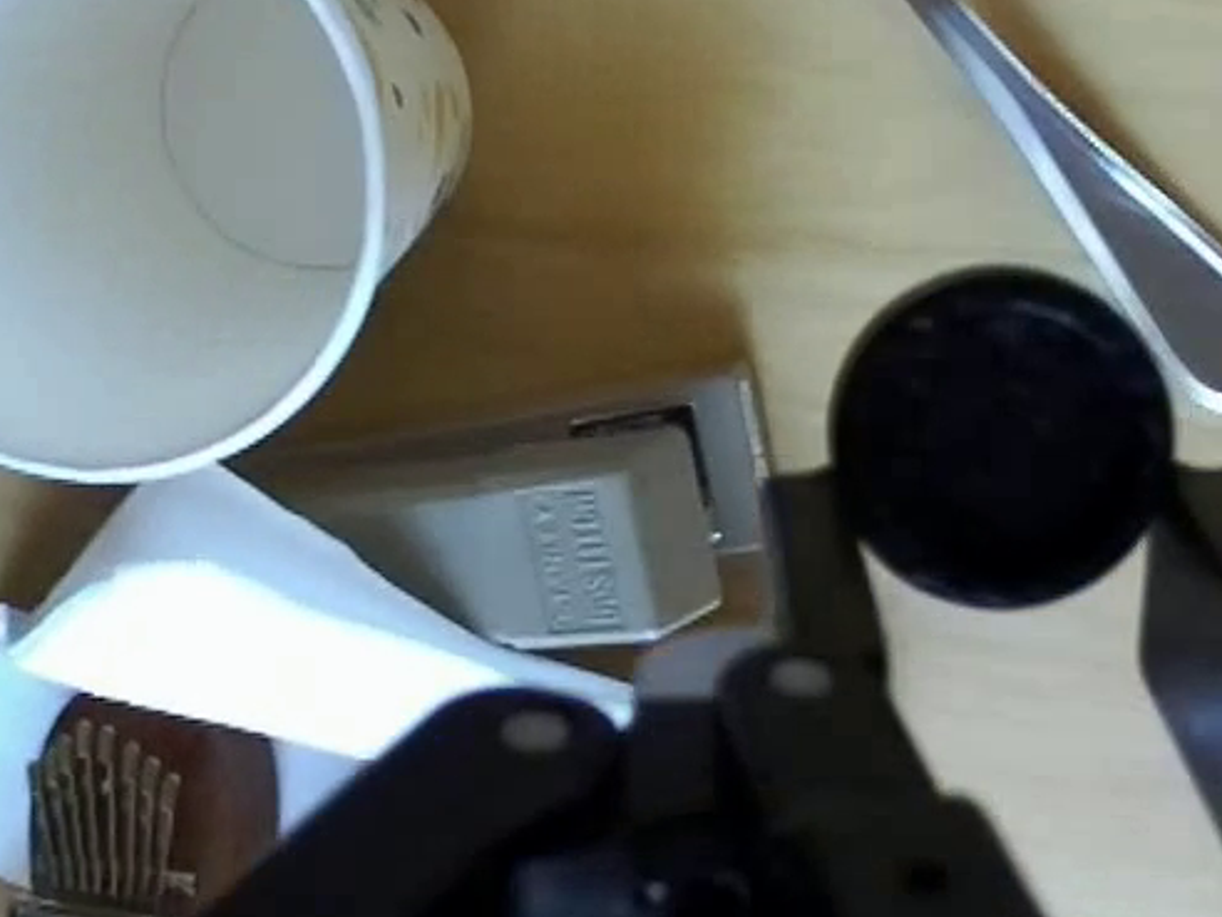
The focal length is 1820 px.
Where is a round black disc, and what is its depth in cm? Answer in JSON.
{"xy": [999, 416], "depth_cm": 16.9}
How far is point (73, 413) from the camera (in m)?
0.273
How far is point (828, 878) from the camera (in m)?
0.097
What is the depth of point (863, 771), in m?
0.113
